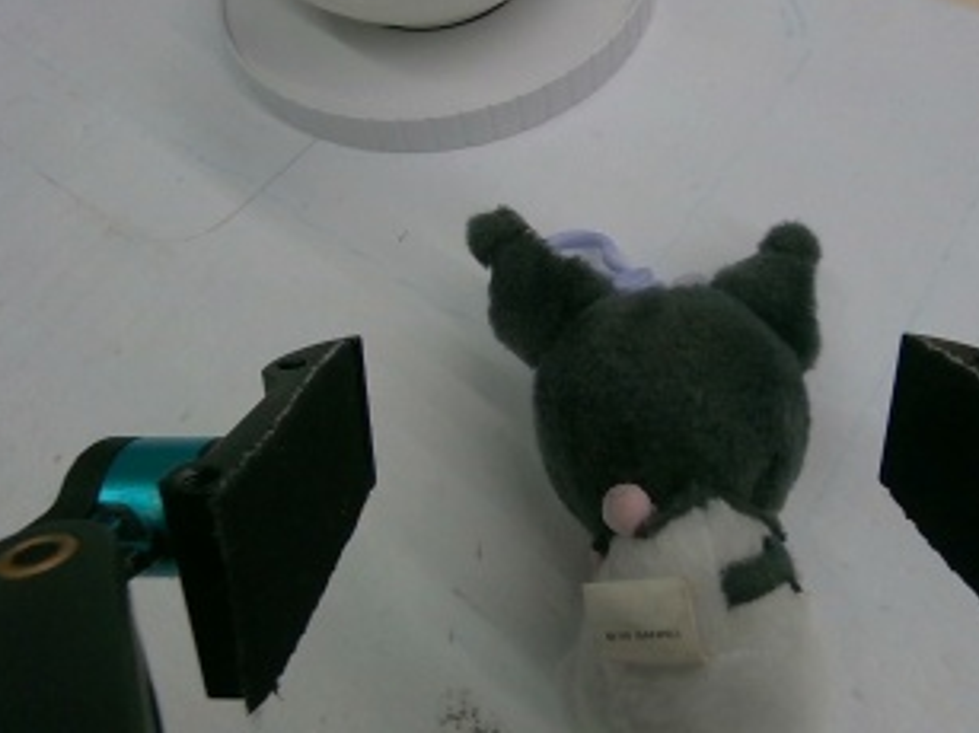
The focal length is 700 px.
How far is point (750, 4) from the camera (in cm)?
26.0
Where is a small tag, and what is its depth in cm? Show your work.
Position in the image: (642, 613)
Edge pixels: (589, 627), (694, 620)
Span in pixels = sqrt((694 - 589)**2 + (627 - 620)**2) = 105 px
True span ~ 1.8 cm
Depth = focal length * true span / span in pixels = 700 * 1.8 / 105 = 12.0 cm
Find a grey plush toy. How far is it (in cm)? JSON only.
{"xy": [671, 364], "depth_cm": 14.1}
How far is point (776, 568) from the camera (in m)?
0.13
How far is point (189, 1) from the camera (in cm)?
28.1
